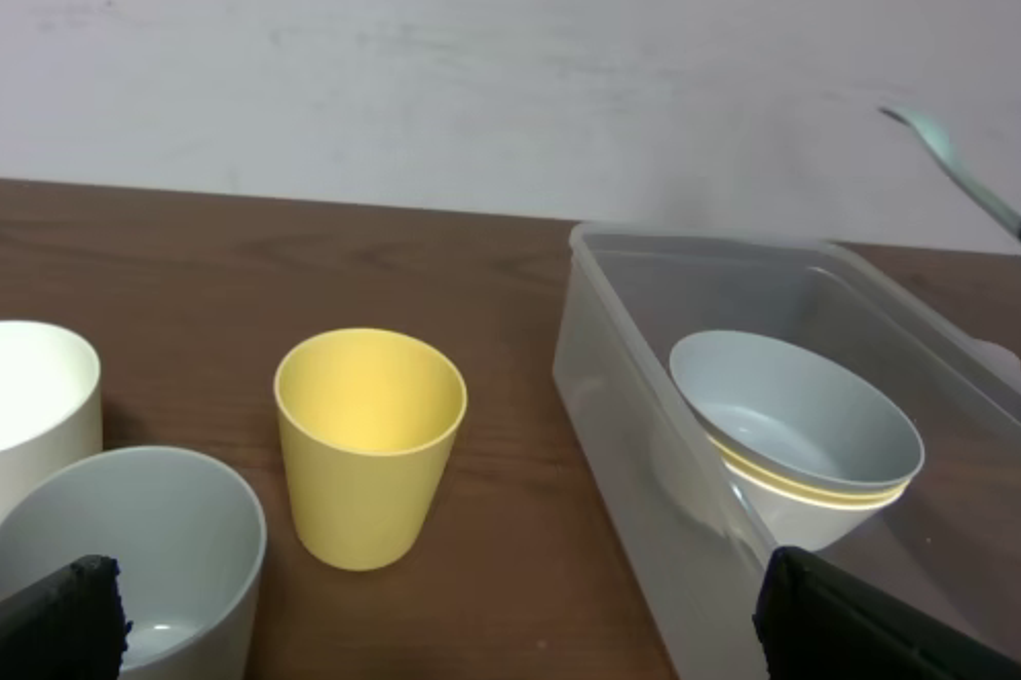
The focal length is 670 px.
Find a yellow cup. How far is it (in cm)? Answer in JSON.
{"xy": [370, 391], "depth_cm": 30.2}
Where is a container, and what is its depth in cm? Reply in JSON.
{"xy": [968, 551], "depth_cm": 31.8}
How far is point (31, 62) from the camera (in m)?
0.511
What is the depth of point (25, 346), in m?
0.264
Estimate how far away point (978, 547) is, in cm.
31.4
